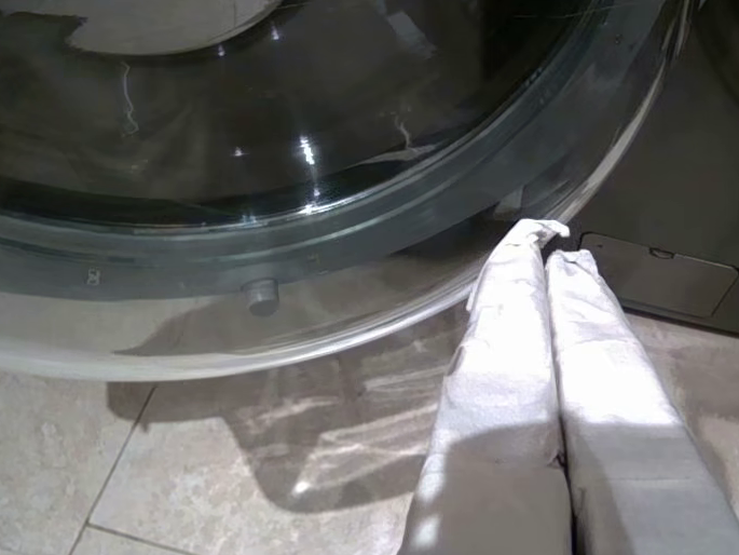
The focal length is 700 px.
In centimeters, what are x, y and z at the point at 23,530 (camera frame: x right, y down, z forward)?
(-34.1, 25.4, 74.8)

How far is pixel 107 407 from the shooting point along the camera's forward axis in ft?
2.64

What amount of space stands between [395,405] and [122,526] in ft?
0.97

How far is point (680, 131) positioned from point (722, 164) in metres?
0.05

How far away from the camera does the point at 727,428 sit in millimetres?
688

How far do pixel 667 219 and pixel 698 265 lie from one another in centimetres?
7.6

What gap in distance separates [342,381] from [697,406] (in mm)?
389

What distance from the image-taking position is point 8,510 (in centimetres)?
76.2

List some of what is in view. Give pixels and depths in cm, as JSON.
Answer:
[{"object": "tiled floor", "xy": [111, 511], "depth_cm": 74.3}]

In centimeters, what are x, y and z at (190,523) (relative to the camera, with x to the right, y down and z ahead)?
(-17.4, 24.6, 72.2)

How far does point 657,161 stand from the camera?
1.783 feet

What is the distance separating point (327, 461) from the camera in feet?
2.40

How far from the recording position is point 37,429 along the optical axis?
0.80 meters

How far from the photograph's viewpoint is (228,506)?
72.4cm

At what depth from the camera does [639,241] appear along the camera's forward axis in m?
0.64
